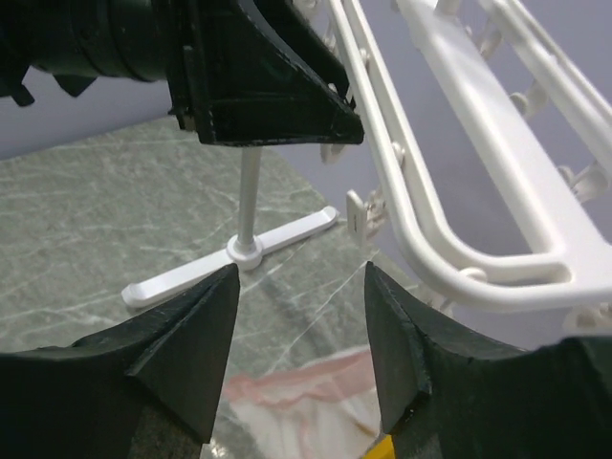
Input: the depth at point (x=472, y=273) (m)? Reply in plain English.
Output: I'd estimate 0.131 m.
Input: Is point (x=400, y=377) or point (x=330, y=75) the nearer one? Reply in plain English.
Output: Point (x=400, y=377) is closer to the camera.
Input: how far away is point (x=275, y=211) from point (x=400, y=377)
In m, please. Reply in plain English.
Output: Roughly 0.619 m in a straight line.
